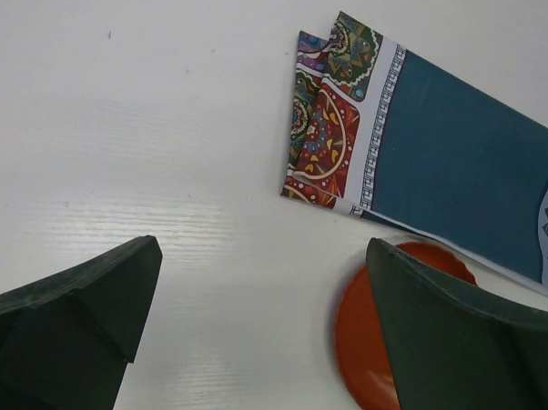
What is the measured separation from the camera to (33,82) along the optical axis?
28.7 cm

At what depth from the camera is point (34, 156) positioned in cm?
27.8

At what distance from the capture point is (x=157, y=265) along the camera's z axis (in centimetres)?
15.1

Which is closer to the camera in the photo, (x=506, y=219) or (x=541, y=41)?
(x=506, y=219)

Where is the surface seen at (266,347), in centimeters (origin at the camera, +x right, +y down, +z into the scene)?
(-0.7, 12.3, 30.5)

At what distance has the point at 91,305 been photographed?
97 mm

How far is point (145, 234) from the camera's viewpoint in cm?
29.3

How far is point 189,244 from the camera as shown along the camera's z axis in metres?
0.302

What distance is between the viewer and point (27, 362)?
0.073m

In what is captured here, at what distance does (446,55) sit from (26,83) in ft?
1.462

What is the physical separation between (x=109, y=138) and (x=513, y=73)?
498 millimetres

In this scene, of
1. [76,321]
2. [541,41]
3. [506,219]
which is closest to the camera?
[76,321]

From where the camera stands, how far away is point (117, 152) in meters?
0.298

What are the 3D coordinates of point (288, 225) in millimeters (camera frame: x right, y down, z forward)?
(13, 19, 331)

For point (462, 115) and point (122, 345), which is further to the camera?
point (462, 115)

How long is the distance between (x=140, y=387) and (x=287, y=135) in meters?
0.251

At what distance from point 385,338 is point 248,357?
19.9 centimetres

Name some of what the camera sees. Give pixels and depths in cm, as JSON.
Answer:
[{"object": "placemat", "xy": [460, 174], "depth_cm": 39.6}]
